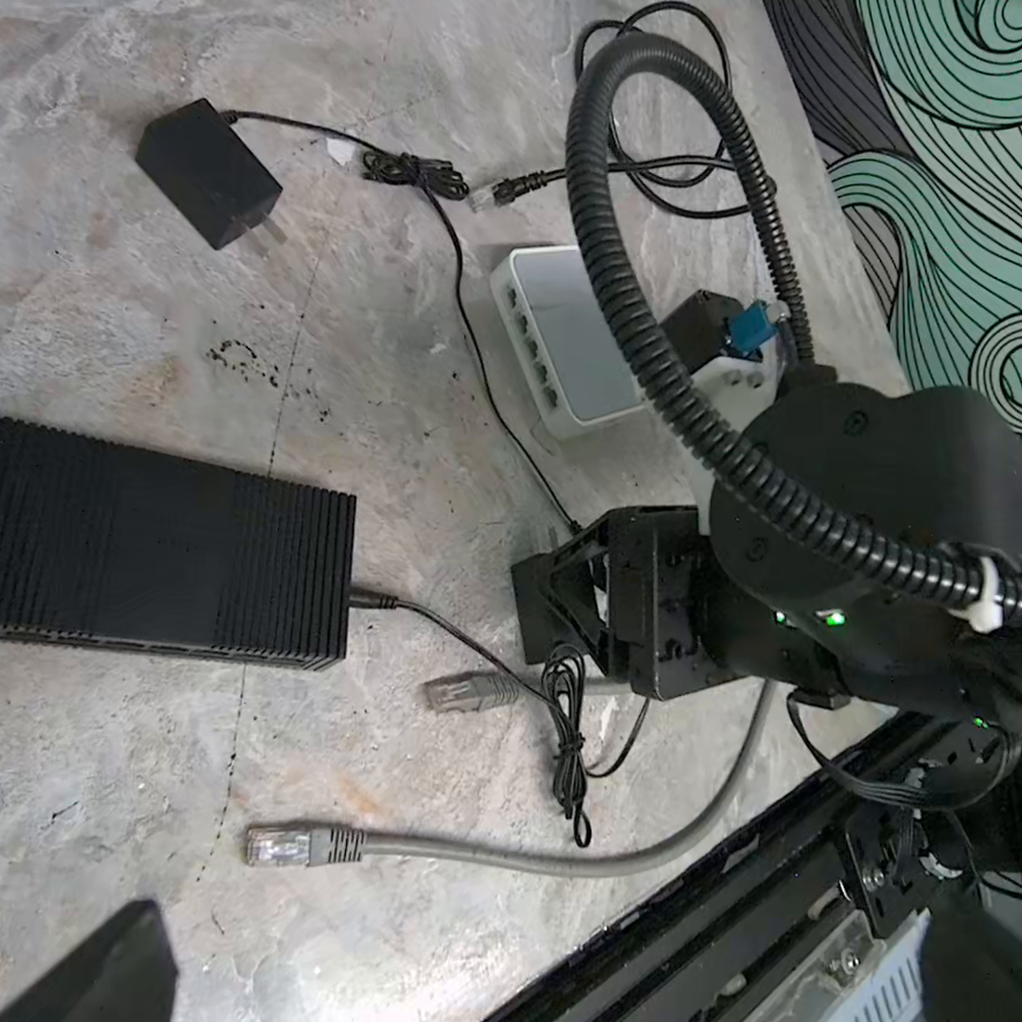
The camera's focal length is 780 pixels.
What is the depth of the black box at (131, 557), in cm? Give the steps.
Real size ≈ 6.7 cm
Edges: (123, 647), (142, 449)
Size in pixels = sqrt((142 - 123)^2 + (647 - 449)^2) = 199 px
Depth = focal length * real size / size in pixels = 780 * 6.7 / 199 = 26.3 cm
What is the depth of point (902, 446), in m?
0.18
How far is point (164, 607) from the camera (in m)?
0.28
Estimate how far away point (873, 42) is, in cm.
81.3
